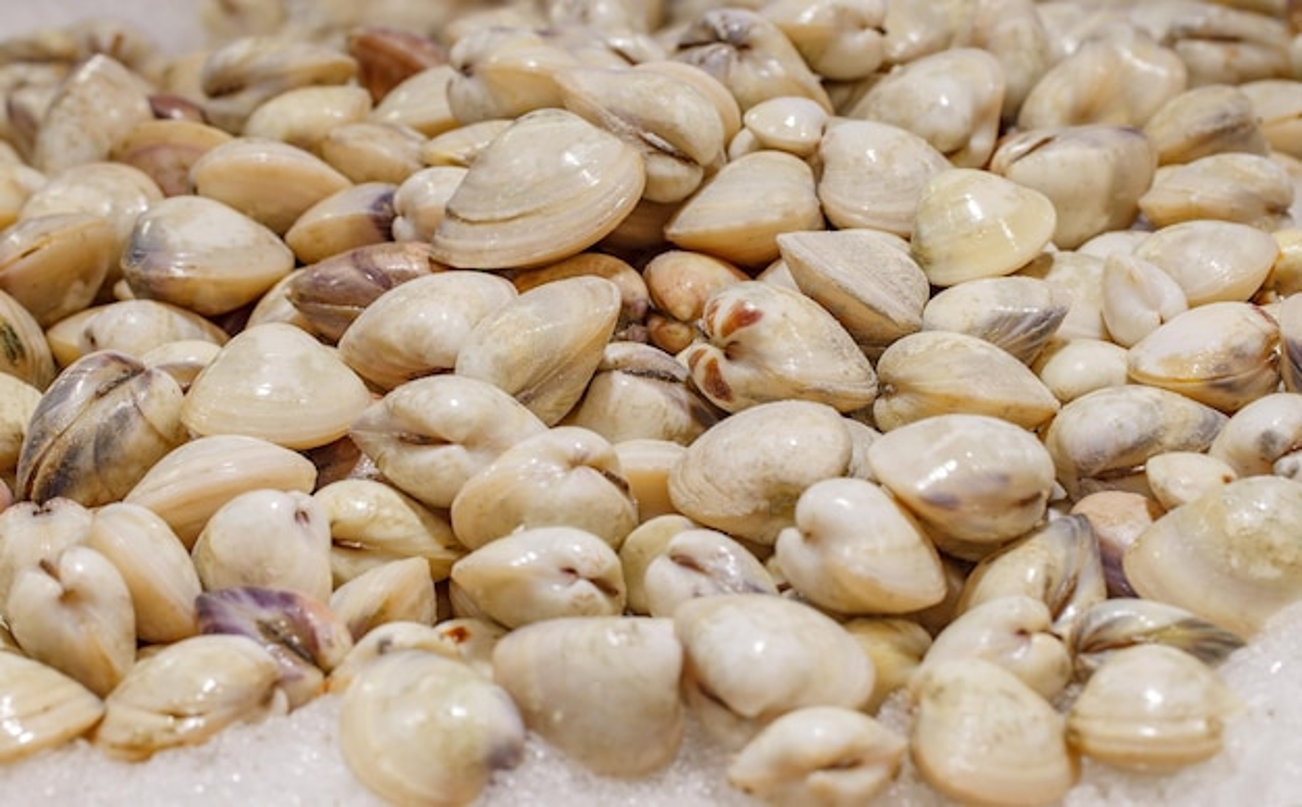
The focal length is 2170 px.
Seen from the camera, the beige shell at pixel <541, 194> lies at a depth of 0.421 m.
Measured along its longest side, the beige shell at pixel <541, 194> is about 0.043 m.
